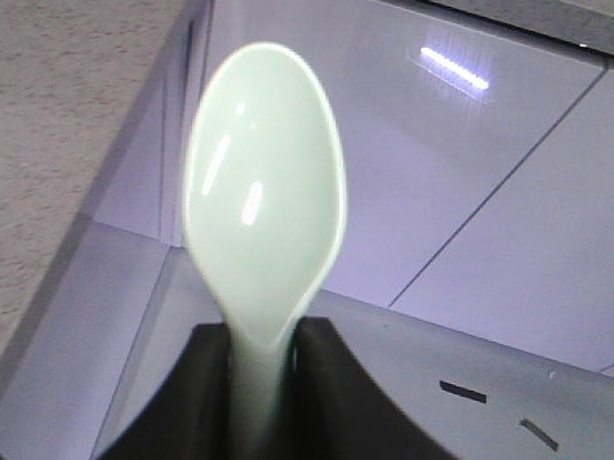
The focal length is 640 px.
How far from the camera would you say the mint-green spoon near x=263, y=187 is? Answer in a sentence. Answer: The camera is separated from the mint-green spoon near x=263, y=187 by 12.7 centimetres.
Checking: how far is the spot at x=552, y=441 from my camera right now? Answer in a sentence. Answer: From where the picture was taken, the spot at x=552, y=441 is about 131.1 centimetres away.
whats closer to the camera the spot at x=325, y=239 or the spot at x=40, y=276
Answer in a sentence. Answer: Measured from the camera, the closer of the spot at x=325, y=239 and the spot at x=40, y=276 is the spot at x=325, y=239.
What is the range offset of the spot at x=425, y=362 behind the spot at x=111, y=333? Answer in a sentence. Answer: The difference in camera distance, the spot at x=425, y=362 minus the spot at x=111, y=333, is 23.5 centimetres.
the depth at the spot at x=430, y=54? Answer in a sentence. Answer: Measured from the camera, the spot at x=430, y=54 is 67.8 centimetres away.
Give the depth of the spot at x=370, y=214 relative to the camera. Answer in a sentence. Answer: The distance between the lens and the spot at x=370, y=214 is 96.1 centimetres.
